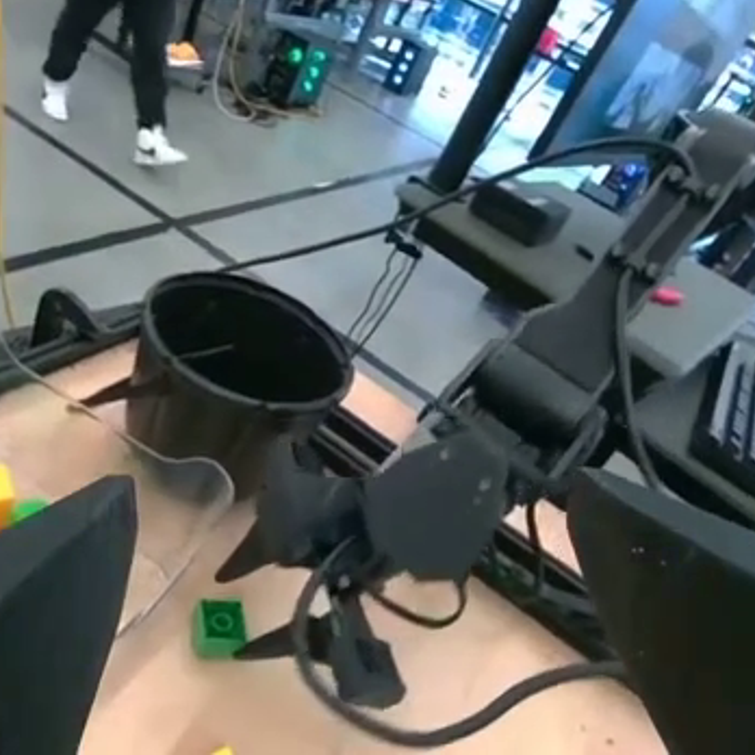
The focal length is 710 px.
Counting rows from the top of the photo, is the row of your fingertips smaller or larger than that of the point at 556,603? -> Smaller
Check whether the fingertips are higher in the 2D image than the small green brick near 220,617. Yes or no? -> Yes
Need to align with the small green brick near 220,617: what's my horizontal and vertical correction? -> 0.056 metres to the left, then 0.267 metres down
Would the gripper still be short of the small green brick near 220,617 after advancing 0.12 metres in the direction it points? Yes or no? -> Yes
